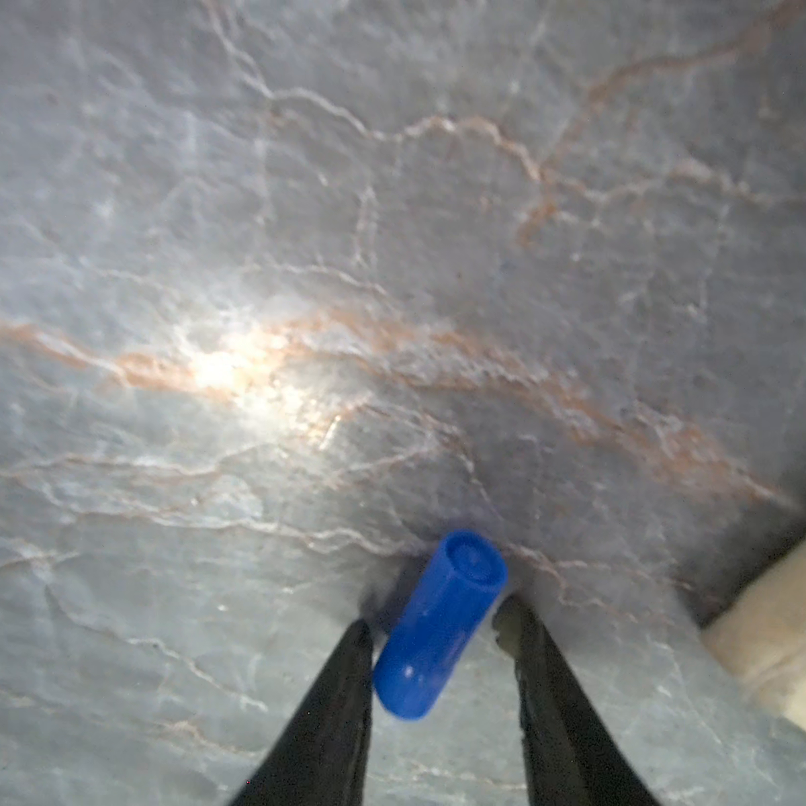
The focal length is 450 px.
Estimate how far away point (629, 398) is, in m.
0.074
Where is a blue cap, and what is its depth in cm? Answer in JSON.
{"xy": [467, 572], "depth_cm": 7.9}
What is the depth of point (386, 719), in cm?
10.7
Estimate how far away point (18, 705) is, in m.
0.110
